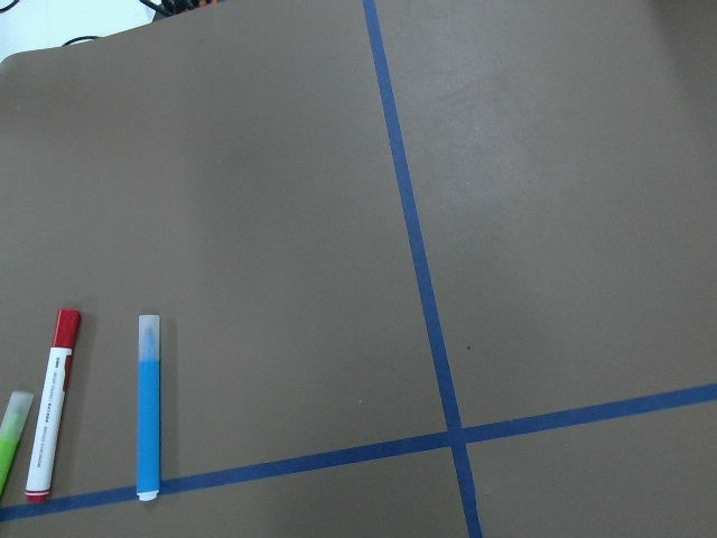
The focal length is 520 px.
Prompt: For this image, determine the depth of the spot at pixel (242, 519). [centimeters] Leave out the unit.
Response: 36.3

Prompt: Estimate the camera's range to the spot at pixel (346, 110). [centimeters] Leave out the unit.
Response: 42.3

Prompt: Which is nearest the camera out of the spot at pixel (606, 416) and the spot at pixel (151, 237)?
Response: spot at pixel (606, 416)

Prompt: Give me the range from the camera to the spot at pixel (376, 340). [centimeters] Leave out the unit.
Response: 37.6

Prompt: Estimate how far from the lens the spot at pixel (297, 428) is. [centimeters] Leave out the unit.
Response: 37.1

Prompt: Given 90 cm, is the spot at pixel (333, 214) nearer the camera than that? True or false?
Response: True.

